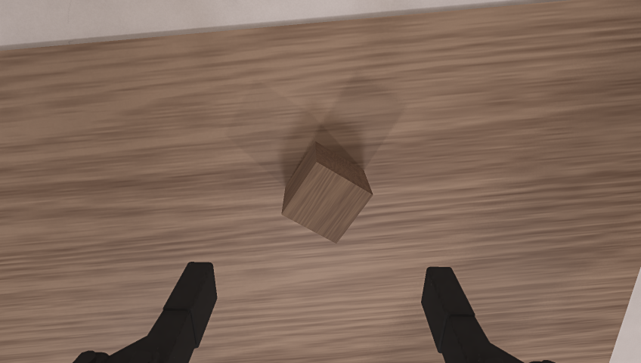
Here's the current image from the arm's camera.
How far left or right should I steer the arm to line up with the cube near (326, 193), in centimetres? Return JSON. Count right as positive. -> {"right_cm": 0.3}
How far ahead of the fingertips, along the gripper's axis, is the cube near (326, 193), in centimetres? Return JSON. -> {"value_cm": 7.1}
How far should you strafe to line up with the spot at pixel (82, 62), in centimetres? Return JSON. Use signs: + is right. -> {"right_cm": -13.8}
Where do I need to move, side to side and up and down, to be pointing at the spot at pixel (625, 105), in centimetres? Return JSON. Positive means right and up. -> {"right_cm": 19.2, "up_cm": 4.4}
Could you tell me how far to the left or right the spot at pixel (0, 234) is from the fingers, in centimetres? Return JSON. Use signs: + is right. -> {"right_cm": -22.3}
